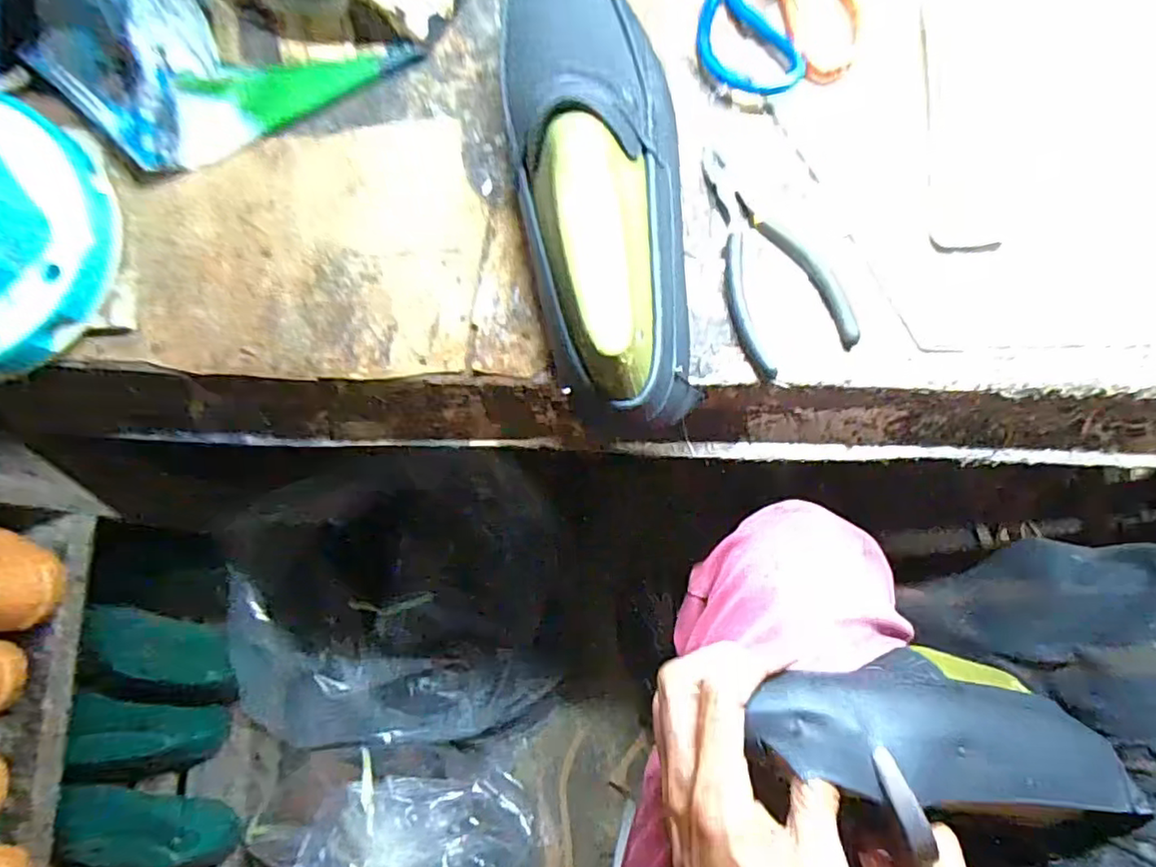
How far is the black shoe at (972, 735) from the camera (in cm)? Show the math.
Opposite edges: (745, 735), (1136, 784)
Physical size across the line of sight ≈ 22.2 cm
Size in the image = √((1136 - 745)² + (784 - 735)²) = 394 px
Focal length ≈ 630 px
Depth = focal length · physical size / size in the image = 630 · 22.2 / 394 = 35.5 cm
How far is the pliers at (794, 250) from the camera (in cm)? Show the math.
Opposite edges: (708, 150), (850, 350)
Physical size across the line of sight ≈ 15.2 cm
Size in the image = √((850 - 708)² + (350 - 150)²) = 245 px
Depth = focal length · physical size / size in the image = 630 · 15.2 / 245 = 39.1 cm
